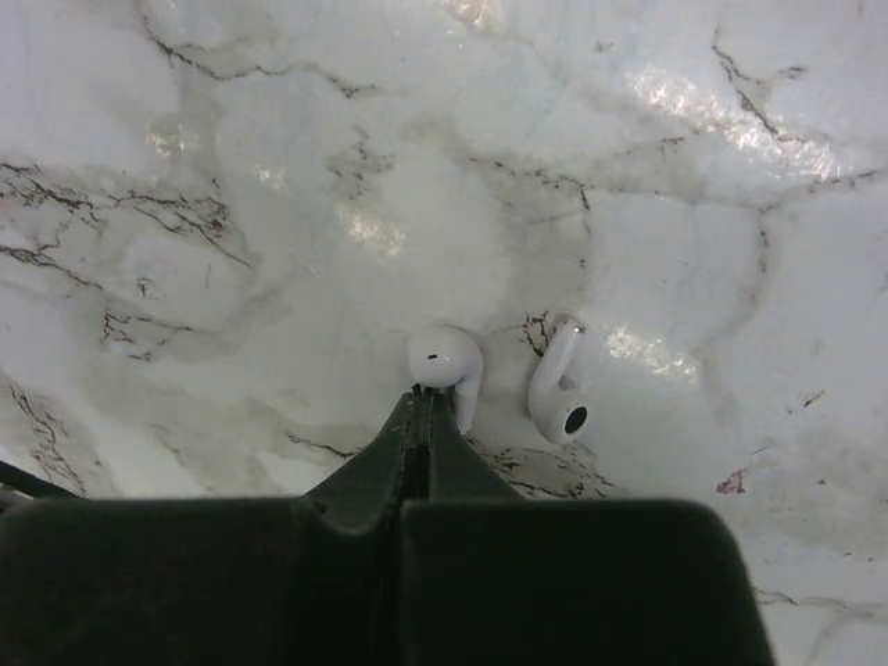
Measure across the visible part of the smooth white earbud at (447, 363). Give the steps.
True span ≈ 2.2 cm
Opposite edges: (421, 334), (476, 396)
Span in pixels = √((476 - 421)² + (396 - 334)²) = 83 px
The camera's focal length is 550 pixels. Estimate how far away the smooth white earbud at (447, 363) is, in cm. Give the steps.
Depth = focal length · true span / span in pixels = 550 · 2.2 / 83 = 14.6 cm
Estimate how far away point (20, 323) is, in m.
0.160
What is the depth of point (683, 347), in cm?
13.7
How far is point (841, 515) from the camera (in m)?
0.149
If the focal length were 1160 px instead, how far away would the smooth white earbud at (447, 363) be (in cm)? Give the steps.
Depth = focal length · true span / span in pixels = 1160 · 2.2 / 83 = 30.7 cm
